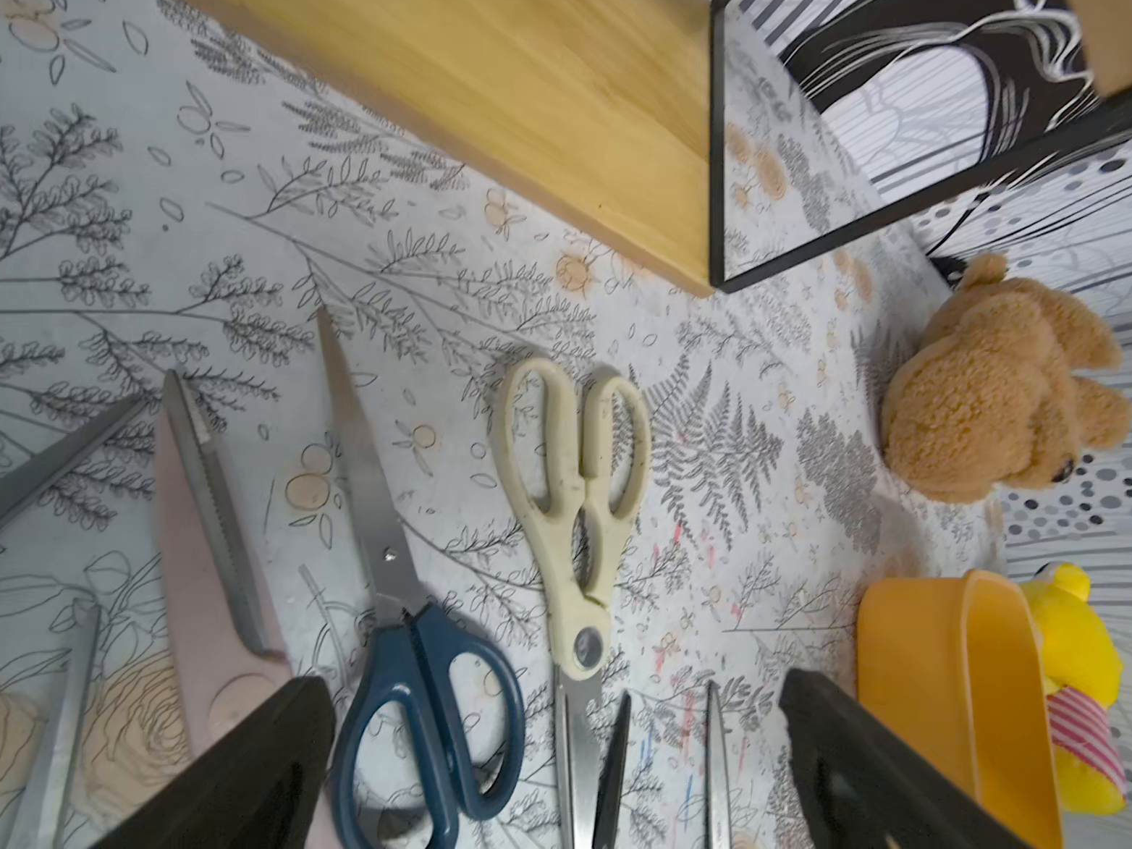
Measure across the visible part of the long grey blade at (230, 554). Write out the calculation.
True size ≈ 7.8 cm
Edges: (171, 370), (263, 655)
Size in pixels = sqrt((263 - 171)^2 + (655 - 370)^2) = 299 px
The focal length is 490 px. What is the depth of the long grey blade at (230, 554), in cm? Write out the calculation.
Depth = focal length * true size / size in pixels = 490 * 7.8 / 299 = 12.8 cm
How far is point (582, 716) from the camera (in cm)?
19.8
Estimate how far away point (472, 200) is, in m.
0.206
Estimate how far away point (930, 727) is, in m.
0.279
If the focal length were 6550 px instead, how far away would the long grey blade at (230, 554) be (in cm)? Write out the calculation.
Depth = focal length * true size / size in pixels = 6550 * 7.8 / 299 = 170.9 cm
